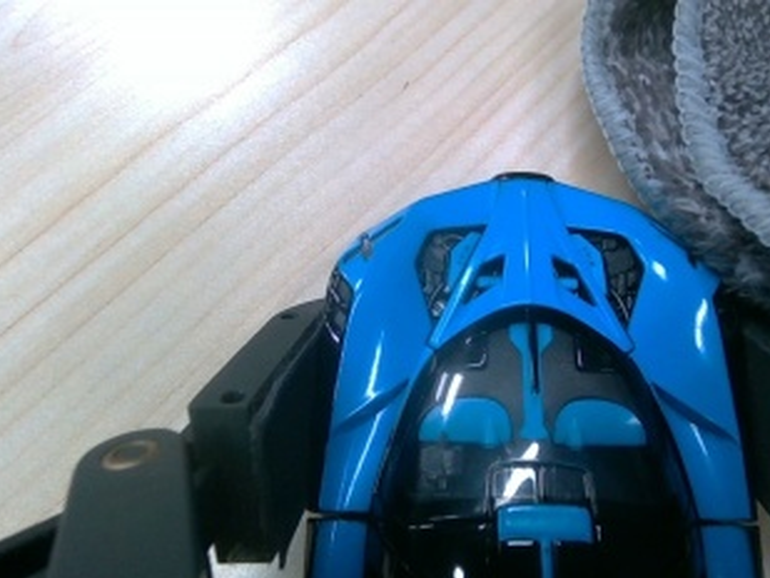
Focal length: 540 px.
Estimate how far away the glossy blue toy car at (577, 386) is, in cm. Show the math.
Real size: about 5.5 cm
Endpoints: (337, 383), (728, 388)
Apparent size = sqrt((728 - 337)^2 + (388 - 383)^2) = 391 px
Distance = focal length * real size / apparent size = 540 * 5.5 / 391 = 7.6 cm
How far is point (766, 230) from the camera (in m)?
0.090
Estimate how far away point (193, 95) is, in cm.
12.9
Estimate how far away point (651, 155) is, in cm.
11.1
